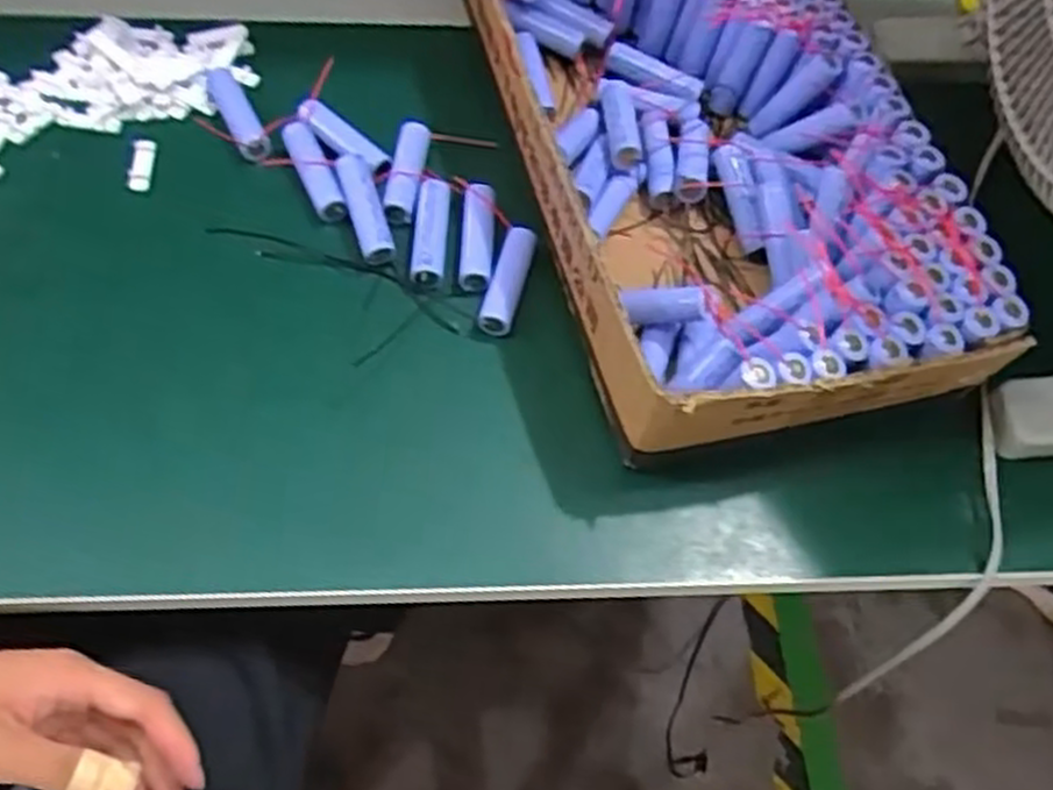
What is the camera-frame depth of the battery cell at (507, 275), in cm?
52.2
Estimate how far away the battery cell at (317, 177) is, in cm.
54.4
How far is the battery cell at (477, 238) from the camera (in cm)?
53.1
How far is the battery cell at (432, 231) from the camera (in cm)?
52.9
